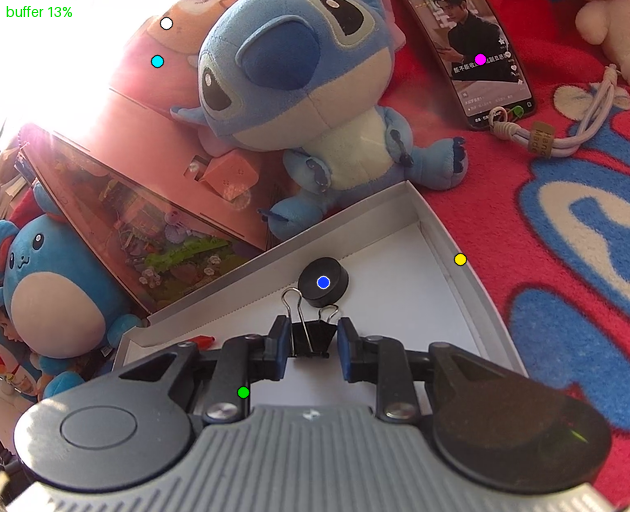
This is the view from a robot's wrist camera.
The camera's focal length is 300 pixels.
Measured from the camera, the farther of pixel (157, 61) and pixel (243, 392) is pixel (157, 61).
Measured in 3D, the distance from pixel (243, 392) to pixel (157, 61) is 0.31 m.
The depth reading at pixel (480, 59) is 0.20 m.
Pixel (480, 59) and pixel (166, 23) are 0.30 m apart.
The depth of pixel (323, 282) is 0.19 m.
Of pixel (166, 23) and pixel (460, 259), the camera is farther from pixel (166, 23).
